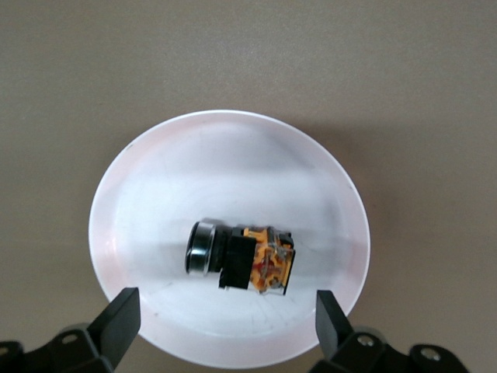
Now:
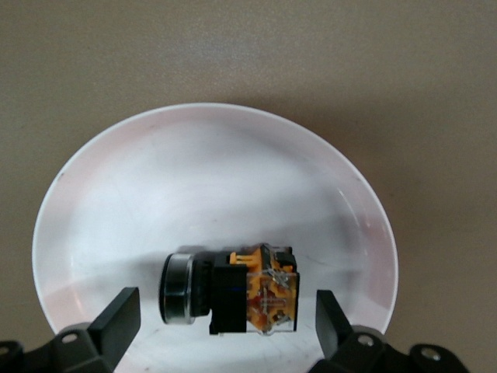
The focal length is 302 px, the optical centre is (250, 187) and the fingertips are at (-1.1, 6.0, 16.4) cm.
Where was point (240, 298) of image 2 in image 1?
[248, 262]
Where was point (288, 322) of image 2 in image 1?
[280, 287]
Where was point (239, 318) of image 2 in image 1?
[244, 278]
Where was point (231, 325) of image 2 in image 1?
[237, 283]
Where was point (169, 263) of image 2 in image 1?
[197, 227]
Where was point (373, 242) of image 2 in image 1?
[353, 239]
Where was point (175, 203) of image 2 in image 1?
[206, 184]
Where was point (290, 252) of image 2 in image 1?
[289, 236]
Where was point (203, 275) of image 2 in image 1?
[221, 241]
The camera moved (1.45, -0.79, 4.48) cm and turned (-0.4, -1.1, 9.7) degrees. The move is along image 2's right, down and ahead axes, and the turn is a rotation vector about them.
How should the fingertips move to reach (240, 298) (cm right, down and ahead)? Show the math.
Match in image 1: (248, 262)
Lens distortion: small
Corrected for the turn = (248, 262) rotated by (0.4, 1.1, -9.7) degrees = (266, 259)
Parallax in y = 259 − 298 = -39 px
Pixels from centre = 259 − 187 = 72 px
Depth = (focal length × move down − pixels from centre × move ahead) ÷ parallax = (302 × (-0.79) − 72 × 4.48) ÷ (-39) = (-238.58 − 322.56) ÷ (-39) = -561.14 ÷ (-39) = 14.4 cm
Right of the camera = (x − centre x) × depth ÷ focal length = (240 − 250) × 14.4 ÷ 302 = -0.5 cm
Down from the camera = (y − centre y) × depth ÷ focal length = (298 − 187) × 14.4 ÷ 302 = 5.3 cm
From the fingertips = (right, down, depth) − fingertips = (-0.5, 5.3, 14.4) − (-1.1, 6.0, 16.4) = (0.6, -0.7, -2.0) cm
Is that point where the fingertips would close? yes
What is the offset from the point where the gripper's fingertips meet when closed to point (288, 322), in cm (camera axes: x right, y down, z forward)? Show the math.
Match in image 1: (280, 287)
Lens distortion: small
Corrected for the turn = (280, 287) rotated by (0.4, 1.1, -9.7) degrees = (302, 278)
Parallax in y = 278 − 322 = -44 px
Pixels from centre = 278 − 187 = 91 px
Depth = (focal length × move down − pixels from centre × move ahead) ÷ parallax = (302 × (-0.79) − 91 × 4.48) ÷ (-44) = (-238.58 − 407.68) ÷ (-44) = -646.26 ÷ (-44) = 14.7 cm
Right of the camera = (x − centre x) × depth ÷ focal length = (288 − 250) × 14.7 ÷ 302 = 1.8 cm
Down from the camera = (y − centre y) × depth ÷ focal length = (322 − 187) × 14.7 ÷ 302 = 6.6 cm
From the fingertips = (right, down, depth) − fingertips = (1.8, 6.6, 14.7) − (-1.1, 6.0, 16.4) = (2.9, 0.6, -1.7) cm
Is that point where the fingertips would close? maybe
